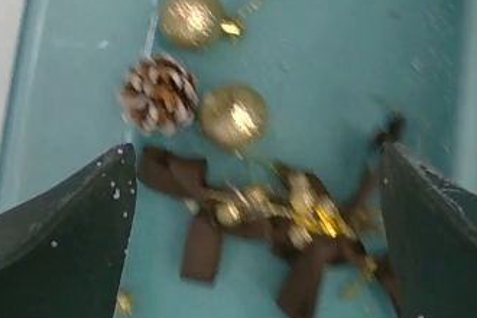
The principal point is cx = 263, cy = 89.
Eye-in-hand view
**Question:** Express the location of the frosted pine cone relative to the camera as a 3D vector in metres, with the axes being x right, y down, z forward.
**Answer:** (-0.058, 0.004, 0.312)

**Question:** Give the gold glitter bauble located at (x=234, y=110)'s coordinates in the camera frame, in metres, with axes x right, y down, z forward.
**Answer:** (-0.015, 0.011, 0.303)

